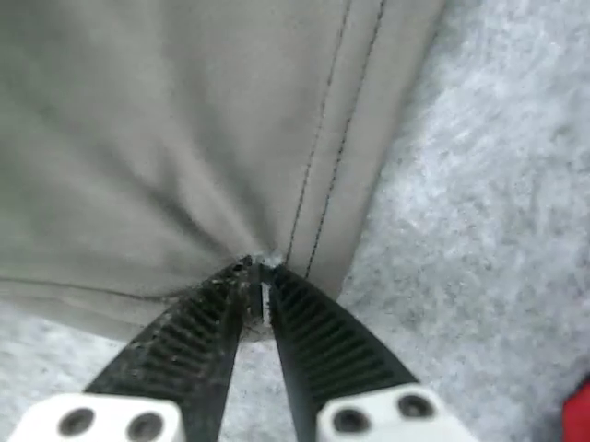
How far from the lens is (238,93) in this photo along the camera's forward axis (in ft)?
0.36

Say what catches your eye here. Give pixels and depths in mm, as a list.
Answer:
- olive shirt (138, 120): 111 mm

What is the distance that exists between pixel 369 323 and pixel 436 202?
0.04m

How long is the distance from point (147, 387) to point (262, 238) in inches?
2.06

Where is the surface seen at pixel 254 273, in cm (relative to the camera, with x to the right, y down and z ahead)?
(-1.0, 1.7, 12.4)

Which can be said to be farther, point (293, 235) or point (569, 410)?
point (569, 410)

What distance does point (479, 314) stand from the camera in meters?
0.13

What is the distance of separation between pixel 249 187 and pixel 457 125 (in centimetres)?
5.9

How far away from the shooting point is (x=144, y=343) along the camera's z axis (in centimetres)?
9.3

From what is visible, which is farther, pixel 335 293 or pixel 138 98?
pixel 335 293

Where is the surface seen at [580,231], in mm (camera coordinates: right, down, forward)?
(85, 5, 123)

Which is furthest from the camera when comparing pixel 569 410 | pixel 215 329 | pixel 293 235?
pixel 569 410

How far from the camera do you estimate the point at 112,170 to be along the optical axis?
115mm

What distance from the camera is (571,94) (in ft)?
0.36

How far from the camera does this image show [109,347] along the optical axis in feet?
0.45

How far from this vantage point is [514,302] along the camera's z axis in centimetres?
13.2

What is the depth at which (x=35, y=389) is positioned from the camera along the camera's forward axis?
14.6 cm

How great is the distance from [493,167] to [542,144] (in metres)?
0.01
